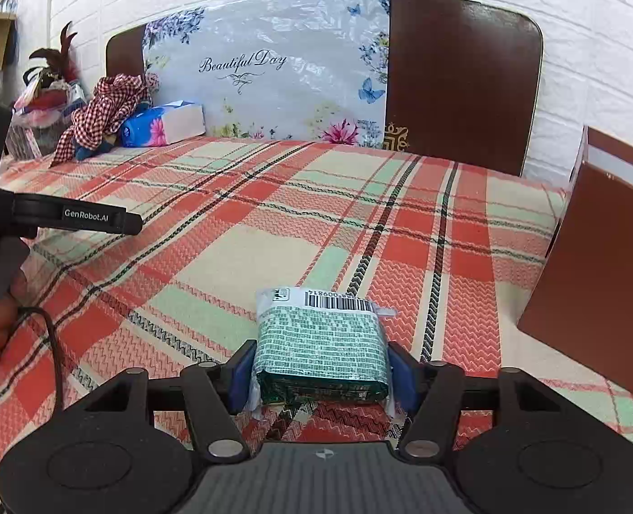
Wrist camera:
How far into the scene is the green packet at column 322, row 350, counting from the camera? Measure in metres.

0.116 m

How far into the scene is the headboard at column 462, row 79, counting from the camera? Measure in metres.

0.369 m

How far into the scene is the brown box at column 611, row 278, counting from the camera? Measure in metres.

0.114 m

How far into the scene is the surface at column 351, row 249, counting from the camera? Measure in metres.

0.238 m

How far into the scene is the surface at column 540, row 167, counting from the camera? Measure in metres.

0.398 m

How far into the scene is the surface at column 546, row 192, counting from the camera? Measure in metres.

0.331 m

